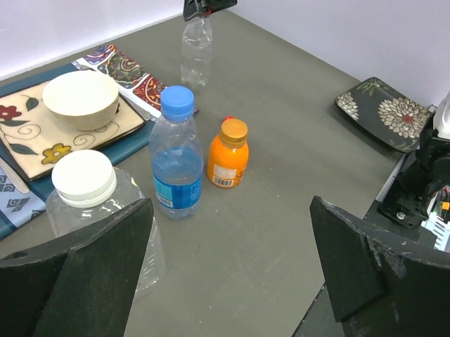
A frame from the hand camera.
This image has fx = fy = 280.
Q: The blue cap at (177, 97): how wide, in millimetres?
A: 30mm.
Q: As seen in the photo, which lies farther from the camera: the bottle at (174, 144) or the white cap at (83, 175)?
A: The bottle.
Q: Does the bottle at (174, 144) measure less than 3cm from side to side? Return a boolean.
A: False
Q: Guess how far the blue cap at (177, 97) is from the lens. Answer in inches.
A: 10.3in.
